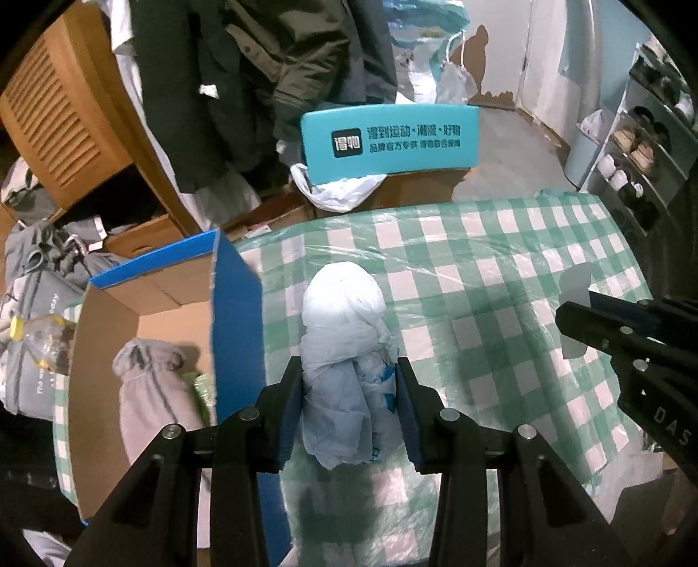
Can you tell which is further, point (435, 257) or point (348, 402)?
point (435, 257)

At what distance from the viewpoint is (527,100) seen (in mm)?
1079

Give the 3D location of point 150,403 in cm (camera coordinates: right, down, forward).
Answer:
(-18.2, 10.1, 18.2)

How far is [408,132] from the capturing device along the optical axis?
40.6 cm

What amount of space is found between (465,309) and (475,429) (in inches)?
9.46

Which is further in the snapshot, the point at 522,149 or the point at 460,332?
the point at 522,149

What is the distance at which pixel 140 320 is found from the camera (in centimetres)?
30.9

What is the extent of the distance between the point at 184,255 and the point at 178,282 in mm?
56

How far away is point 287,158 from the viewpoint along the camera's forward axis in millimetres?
534

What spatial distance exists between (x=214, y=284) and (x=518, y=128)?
5.688ft

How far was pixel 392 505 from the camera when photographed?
0.615 ft

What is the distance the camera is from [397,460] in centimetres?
21.2

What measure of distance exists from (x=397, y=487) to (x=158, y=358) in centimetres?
26.1

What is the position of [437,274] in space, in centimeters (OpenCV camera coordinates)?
(10.7, -2.3, 30.5)

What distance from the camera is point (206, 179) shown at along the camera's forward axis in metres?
0.446

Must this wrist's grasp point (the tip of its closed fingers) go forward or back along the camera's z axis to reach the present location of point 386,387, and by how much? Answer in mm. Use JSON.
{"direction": "back", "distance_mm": 27}

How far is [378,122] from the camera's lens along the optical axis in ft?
1.273

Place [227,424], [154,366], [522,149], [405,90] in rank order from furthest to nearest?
1. [522,149]
2. [405,90]
3. [154,366]
4. [227,424]

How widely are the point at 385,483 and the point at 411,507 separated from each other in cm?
3.7

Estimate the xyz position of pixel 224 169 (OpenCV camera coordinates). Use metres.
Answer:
(-0.254, -0.257, 0.466)

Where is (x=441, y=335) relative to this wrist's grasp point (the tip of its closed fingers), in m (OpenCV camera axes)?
(0.101, 0.010, 0.144)

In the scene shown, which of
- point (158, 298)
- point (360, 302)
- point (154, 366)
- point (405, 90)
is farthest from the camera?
point (405, 90)

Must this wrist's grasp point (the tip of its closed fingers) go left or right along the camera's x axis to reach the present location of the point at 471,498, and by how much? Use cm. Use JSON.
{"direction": "right", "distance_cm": 2.9}

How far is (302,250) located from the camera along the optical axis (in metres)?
0.314

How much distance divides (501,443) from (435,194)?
580mm

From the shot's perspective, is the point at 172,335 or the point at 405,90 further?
the point at 405,90

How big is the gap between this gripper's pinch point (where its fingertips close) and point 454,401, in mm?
171
